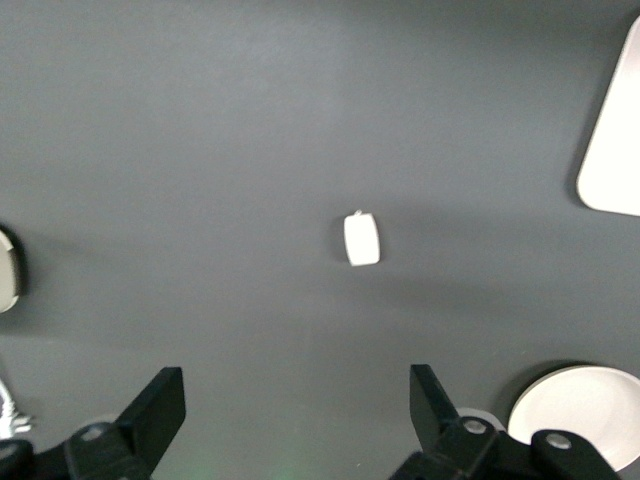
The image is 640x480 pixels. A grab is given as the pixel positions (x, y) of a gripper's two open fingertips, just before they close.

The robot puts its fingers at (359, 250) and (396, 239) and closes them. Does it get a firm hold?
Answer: No

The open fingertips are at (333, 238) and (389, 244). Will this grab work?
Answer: Yes

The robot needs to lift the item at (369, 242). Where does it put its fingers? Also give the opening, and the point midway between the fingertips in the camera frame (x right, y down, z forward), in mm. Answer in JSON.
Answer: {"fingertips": [[338, 240], [384, 232]], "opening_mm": 59, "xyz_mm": [48, -10, 492]}

